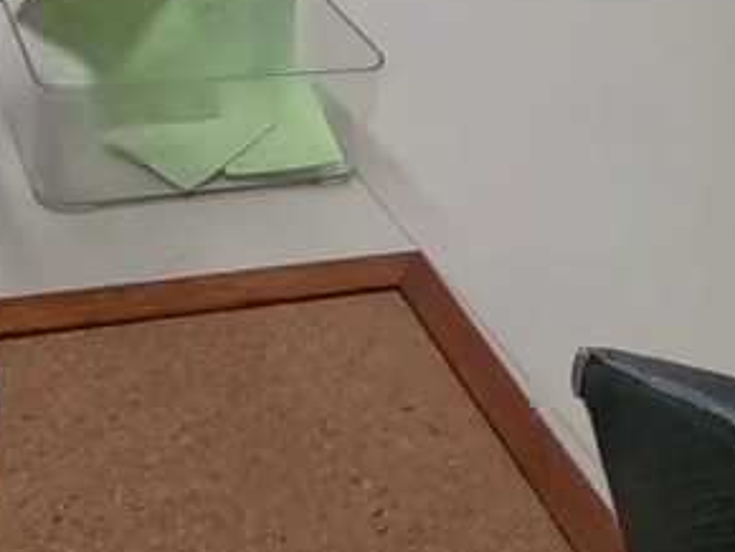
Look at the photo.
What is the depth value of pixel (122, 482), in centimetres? ~27.5 centimetres
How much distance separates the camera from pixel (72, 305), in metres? ~0.328 metres
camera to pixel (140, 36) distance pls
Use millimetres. ~393 millimetres
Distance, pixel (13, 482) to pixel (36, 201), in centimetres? ~15.5 centimetres
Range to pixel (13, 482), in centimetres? ~26.6 centimetres
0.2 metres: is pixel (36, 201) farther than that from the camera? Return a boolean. True
